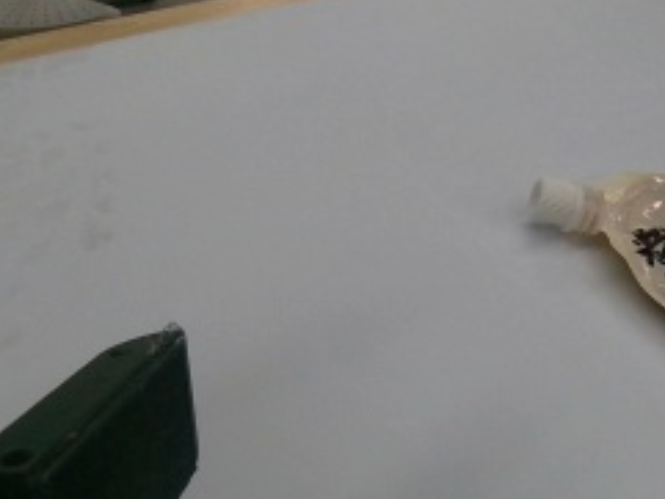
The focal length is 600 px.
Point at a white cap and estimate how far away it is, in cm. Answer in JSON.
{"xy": [564, 205], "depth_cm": 23.6}
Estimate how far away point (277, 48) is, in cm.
36.1
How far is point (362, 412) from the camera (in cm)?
18.8
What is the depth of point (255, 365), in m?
0.199
